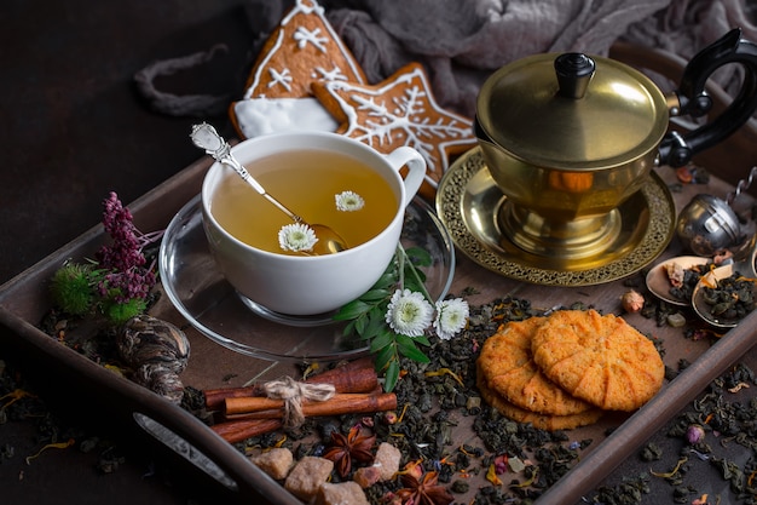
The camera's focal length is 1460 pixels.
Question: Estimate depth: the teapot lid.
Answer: 71.7 cm

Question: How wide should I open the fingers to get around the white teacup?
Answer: 10.8 cm

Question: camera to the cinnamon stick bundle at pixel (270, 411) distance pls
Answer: 67.7 cm

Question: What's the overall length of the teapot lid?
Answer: 9.5 cm

